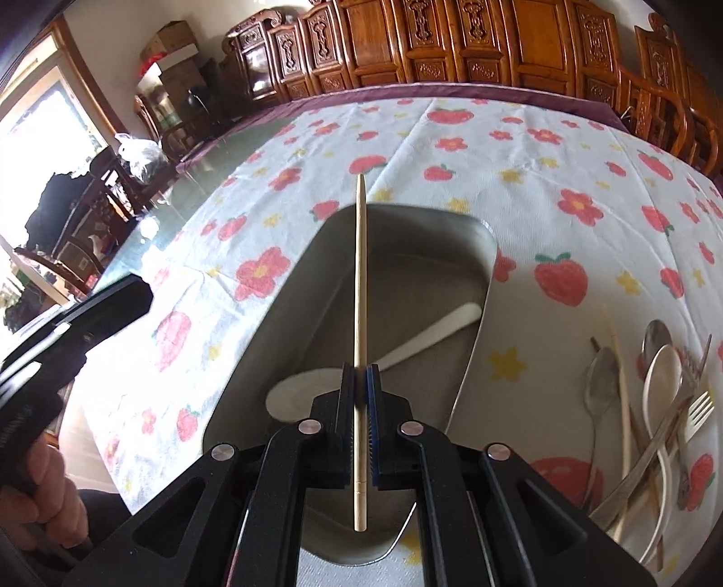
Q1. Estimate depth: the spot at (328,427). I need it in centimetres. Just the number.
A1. 8.2

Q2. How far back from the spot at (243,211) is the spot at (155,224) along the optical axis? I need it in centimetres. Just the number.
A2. 13.7

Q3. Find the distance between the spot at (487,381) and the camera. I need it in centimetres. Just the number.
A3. 15.9

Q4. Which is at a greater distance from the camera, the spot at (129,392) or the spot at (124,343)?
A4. spot at (124,343)

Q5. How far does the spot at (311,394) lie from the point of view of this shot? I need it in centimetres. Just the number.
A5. 16.9

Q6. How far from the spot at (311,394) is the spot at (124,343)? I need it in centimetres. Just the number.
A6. 33.9

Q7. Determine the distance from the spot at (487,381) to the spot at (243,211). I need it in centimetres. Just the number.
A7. 36.6

